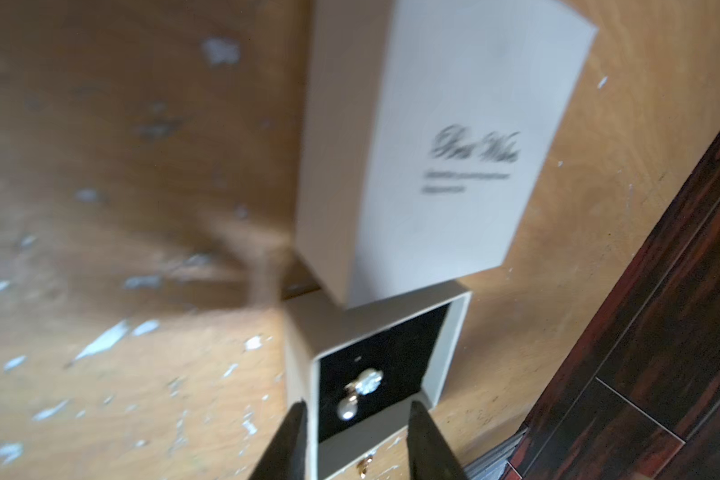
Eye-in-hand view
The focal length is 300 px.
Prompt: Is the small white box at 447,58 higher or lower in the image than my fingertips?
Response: higher

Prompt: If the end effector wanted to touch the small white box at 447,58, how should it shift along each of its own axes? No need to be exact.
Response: 2 centimeters right, 9 centimeters up, 1 centimeter forward

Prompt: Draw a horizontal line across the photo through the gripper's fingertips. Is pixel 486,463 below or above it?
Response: below

